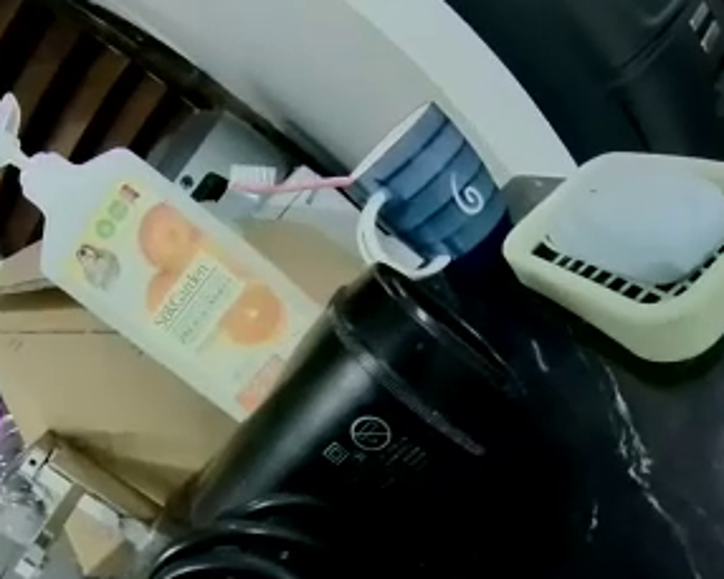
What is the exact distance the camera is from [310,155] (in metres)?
2.043

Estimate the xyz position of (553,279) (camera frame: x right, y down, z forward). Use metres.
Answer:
(0.086, -0.007, 0.180)

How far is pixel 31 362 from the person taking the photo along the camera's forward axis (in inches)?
10.48

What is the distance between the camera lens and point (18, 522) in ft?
1.129

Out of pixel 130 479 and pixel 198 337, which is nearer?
pixel 198 337

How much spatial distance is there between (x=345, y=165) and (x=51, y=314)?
1.504 m

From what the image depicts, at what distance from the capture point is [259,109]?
6.466 feet

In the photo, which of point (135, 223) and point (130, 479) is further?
point (130, 479)

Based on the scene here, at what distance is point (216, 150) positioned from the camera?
1258 millimetres

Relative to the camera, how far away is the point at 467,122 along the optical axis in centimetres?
55.7

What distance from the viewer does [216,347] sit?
0.730ft

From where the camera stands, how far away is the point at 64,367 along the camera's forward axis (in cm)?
27.9

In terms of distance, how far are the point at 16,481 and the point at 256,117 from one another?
6.928ft

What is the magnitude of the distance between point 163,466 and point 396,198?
14.41 inches

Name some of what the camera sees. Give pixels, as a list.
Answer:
- black hair dryer (411, 403)

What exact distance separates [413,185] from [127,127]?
222.0 cm

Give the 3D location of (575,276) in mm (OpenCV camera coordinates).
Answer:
(91, -9, 168)
